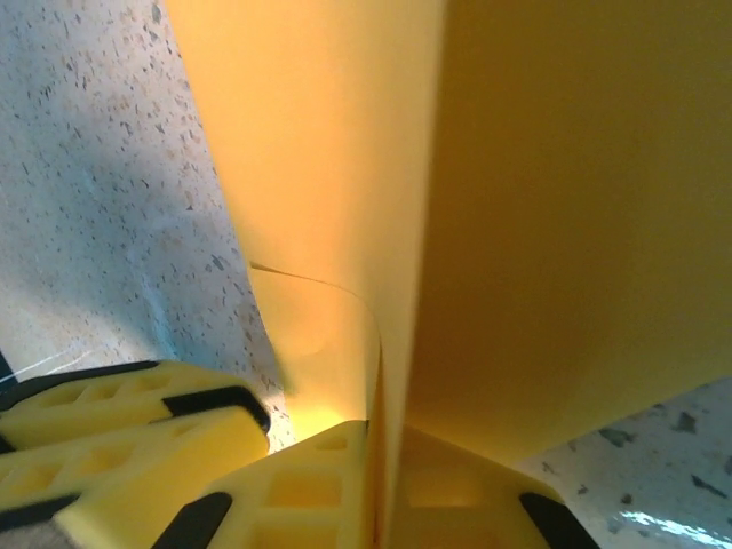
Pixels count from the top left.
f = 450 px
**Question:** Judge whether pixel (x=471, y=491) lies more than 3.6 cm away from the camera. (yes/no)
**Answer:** Yes.

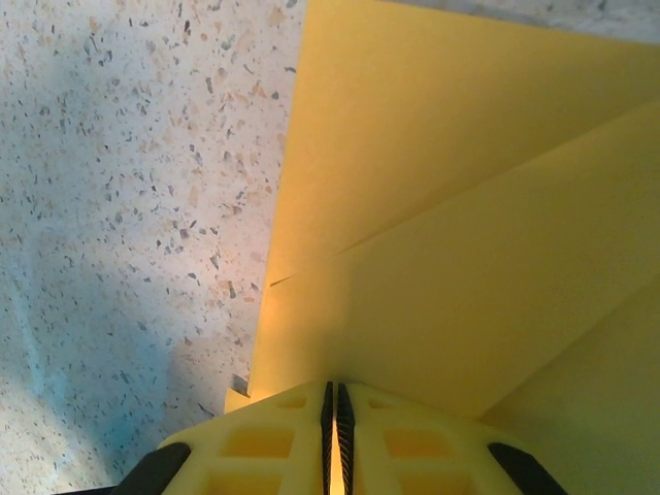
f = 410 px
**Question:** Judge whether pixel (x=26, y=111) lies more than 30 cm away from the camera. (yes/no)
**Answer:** No.

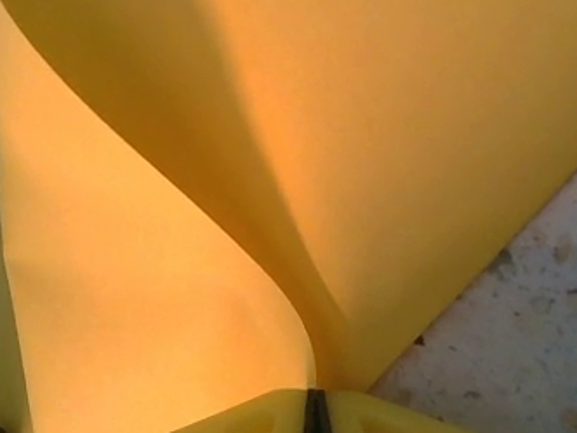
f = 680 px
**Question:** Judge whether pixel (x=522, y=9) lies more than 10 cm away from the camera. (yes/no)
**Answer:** No.

